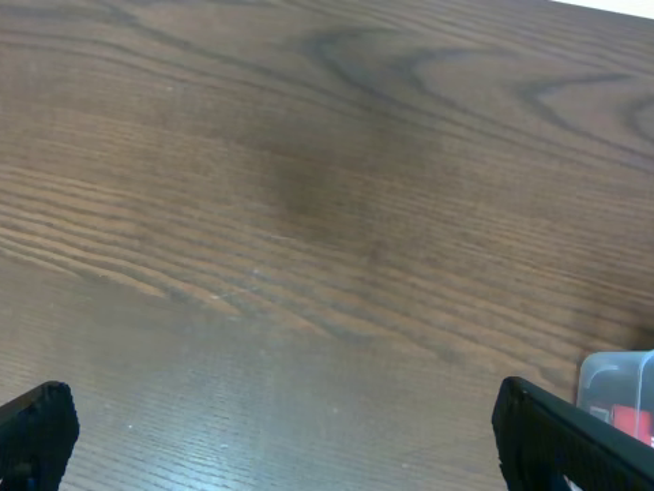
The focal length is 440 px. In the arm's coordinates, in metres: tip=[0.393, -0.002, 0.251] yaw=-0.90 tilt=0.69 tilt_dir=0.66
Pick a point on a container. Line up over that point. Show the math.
Container: pixel (642, 390)
Where the gripper would land: (266, 364)
Error right in the picture ≈ 0.254 m
Error up in the picture ≈ -0.013 m
Picture right, in the arm's axes = (cos(yaw), sin(yaw)) = (cos(-0.90), sin(-0.90)) = (0.622, -0.783)
Picture up, in the arm's axes = (-sin(yaw), cos(yaw)) = (0.783, 0.622)
Move = error right × picture right + error up × picture up = 0.254 × (0.622, -0.783) + (-0.013) × (0.783, 0.622) = (0.148, -0.207) m
Goal = tip + move = (0.393, -0.002) + (0.148, -0.207) = (0.541, -0.209) m
Distance to move = √(0.148² + (-0.207)²) = 0.254 m
Lined up before moving (within 0.02 m)? 0.254 ≥ 0.02, so no
